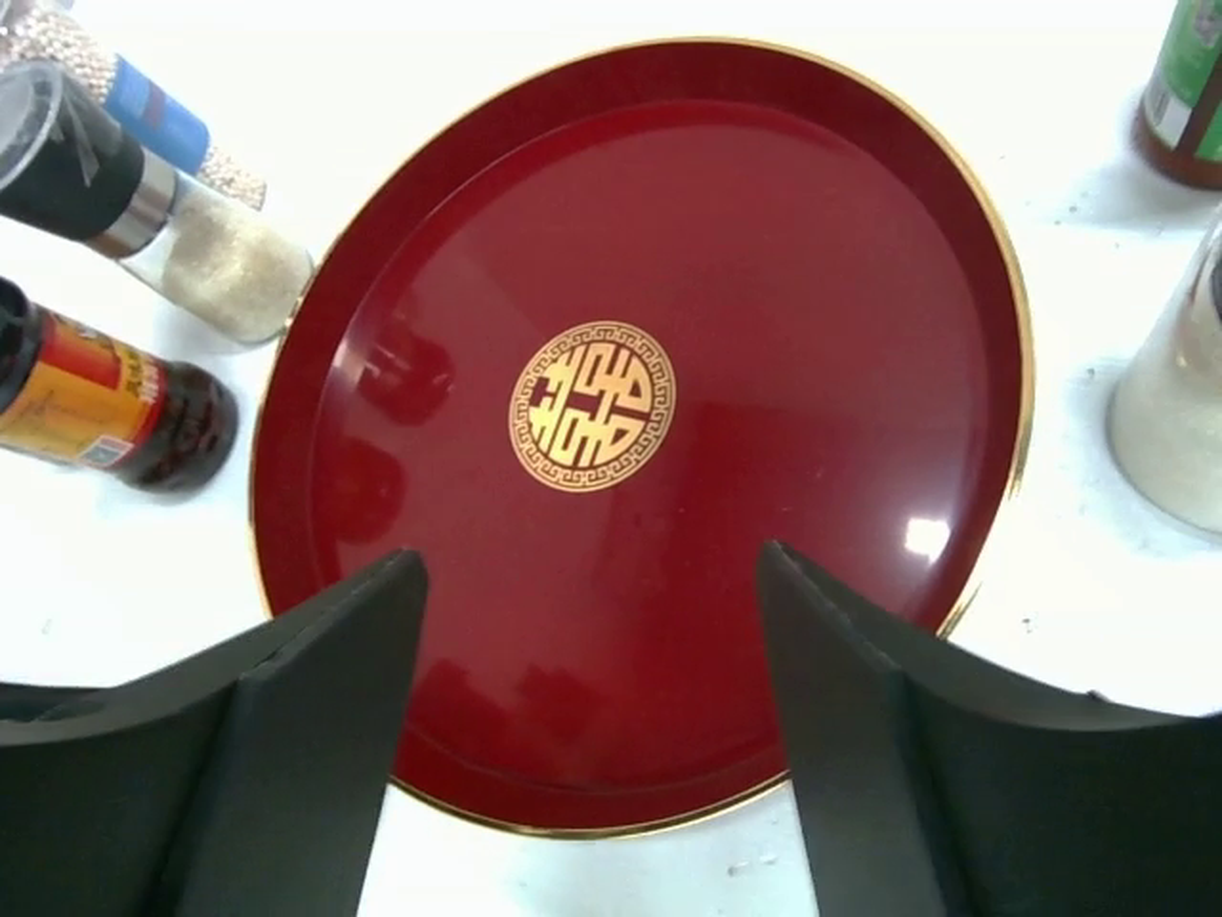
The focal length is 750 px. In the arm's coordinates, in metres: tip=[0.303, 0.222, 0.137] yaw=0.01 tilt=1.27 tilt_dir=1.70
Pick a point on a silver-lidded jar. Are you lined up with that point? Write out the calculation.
Silver-lidded jar: at (79, 180)
Going straight down, the gripper lands at: (735, 638)
Offset right in the picture ≈ -0.210 m
Offset up in the picture ≈ 0.171 m
Picture right, in the arm's axes = (cos(yaw), sin(yaw)) = (cos(0.01), sin(0.01)) = (1.000, 0.010)
Picture up, in the arm's axes = (-sin(yaw), cos(yaw)) = (-0.010, 1.000)
Move = offset right × picture right + offset up × picture up = -0.210 × (1.000, 0.010) + 0.171 × (-0.010, 1.000) = (-0.212, 0.169) m
Goal = tip + move = (0.303, 0.222) + (-0.212, 0.169) = (0.091, 0.391) m
Distance to move = √((-0.212)² + 0.169²) = 0.271 m
Lined up (within 0.02 m)? 0.271 ≥ 0.02, so no
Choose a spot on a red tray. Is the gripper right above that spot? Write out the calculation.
Red tray: at (684, 306)
Going straight down, the gripper lands at: (735, 638)
Offset right in the picture ≈ -0.009 m
Offset up in the picture ≈ 0.125 m
Picture right, in the arm's axes = (cos(yaw), sin(yaw)) = (cos(0.01), sin(0.01)) = (1.000, 0.010)
Picture up, in the arm's axes = (-sin(yaw), cos(yaw)) = (-0.010, 1.000)
Move = offset right × picture right + offset up × picture up = -0.009 × (1.000, 0.010) + 0.125 × (-0.010, 1.000) = (-0.010, 0.125) m
Goal = tip + move = (0.303, 0.222) + (-0.010, 0.125) = (0.293, 0.347) m
Distance to move = √((-0.010)² + 0.125²) = 0.125 m
Lined up (within 0.02 m)? 0.125 ≥ 0.02, so no
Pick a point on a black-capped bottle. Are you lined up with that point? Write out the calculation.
Black-capped bottle: at (86, 400)
Going straight down, the gripper lands at: (735, 638)
Offset right in the picture ≈ -0.246 m
Offset up in the picture ≈ 0.104 m
Picture right, in the arm's axes = (cos(yaw), sin(yaw)) = (cos(0.01), sin(0.01)) = (1.000, 0.010)
Picture up, in the arm's axes = (-sin(yaw), cos(yaw)) = (-0.010, 1.000)
Move = offset right × picture right + offset up × picture up = -0.246 × (1.000, 0.010) + 0.104 × (-0.010, 1.000) = (-0.247, 0.102) m
Goal = tip + move = (0.303, 0.222) + (-0.247, 0.102) = (0.056, 0.324) m
Distance to move = √((-0.247)² + 0.102²) = 0.267 m
Lined up (within 0.02 m)? 0.267 ≥ 0.02, so no
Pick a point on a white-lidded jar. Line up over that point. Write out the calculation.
White-lidded jar: at (1165, 419)
Going straight down, the gripper lands at: (735, 638)
Offset right in the picture ≈ 0.121 m
Offset up in the picture ≈ 0.037 m
Picture right, in the arm's axes = (cos(yaw), sin(yaw)) = (cos(0.01), sin(0.01)) = (1.000, 0.010)
Picture up, in the arm's axes = (-sin(yaw), cos(yaw)) = (-0.010, 1.000)
Move = offset right × picture right + offset up × picture up = 0.121 × (1.000, 0.010) + 0.037 × (-0.010, 1.000) = (0.121, 0.038) m
Goal = tip + move = (0.303, 0.222) + (0.121, 0.038) = (0.424, 0.260) m
Distance to move = √(0.121² + 0.038²) = 0.127 m
Lined up already (within 0.02 m)? 0.127 ≥ 0.02, so no
